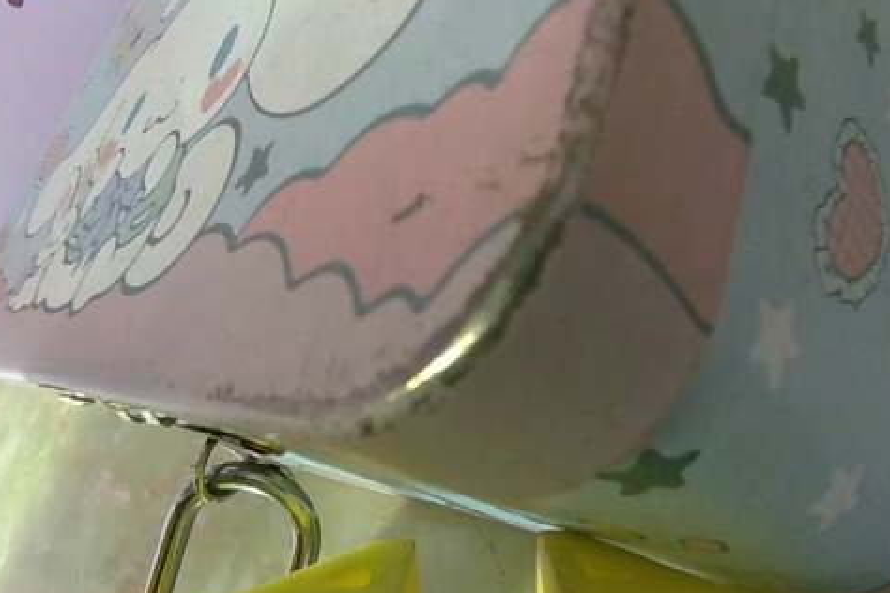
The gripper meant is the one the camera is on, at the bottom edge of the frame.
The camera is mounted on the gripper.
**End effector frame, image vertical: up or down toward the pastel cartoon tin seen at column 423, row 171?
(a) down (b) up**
(b)

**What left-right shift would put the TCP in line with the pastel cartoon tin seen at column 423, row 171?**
Left: 0.2 inches.

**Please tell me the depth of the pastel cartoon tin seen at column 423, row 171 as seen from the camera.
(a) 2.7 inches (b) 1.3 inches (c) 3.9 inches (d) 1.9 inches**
(d)

